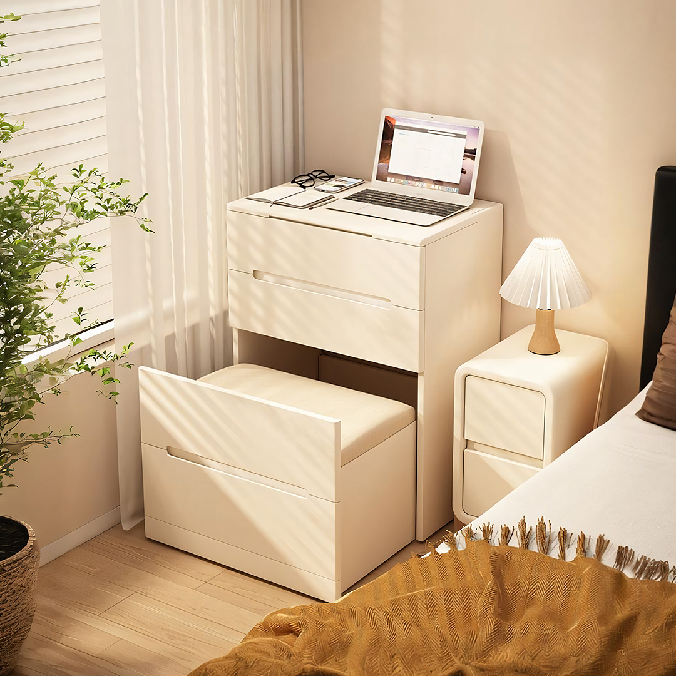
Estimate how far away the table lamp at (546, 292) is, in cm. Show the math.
Edge pixels: (536, 238), (551, 354)
True span ≈ 30.8 cm
Span in the image = sqrt((551 - 536)^2 + (354 - 238)^2) = 117 px
Focal length ≈ 920 px
Distance from the camera = focal length * true span / span in the image = 920 * 30.8 / 117 = 242.2 cm
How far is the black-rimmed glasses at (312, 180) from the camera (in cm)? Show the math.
Edge pixels: (290, 181), (334, 175)
True span ≈ 14.1 cm
Span in the image = sqrt((334 - 290)^2 + (181 - 175)^2) = 44 px
Distance from the camera = focal length * true span / span in the image = 920 * 14.1 / 44 = 294.8 cm
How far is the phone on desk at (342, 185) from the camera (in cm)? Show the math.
Edge pixels: (314, 188), (363, 180)
True span ≈ 15.3 cm
Span in the image = sqrt((363 - 314)^2 + (188 - 180)^2) = 50 px
Distance from the camera = focal length * true span / span in the image = 920 * 15.3 / 50 = 281.5 cm
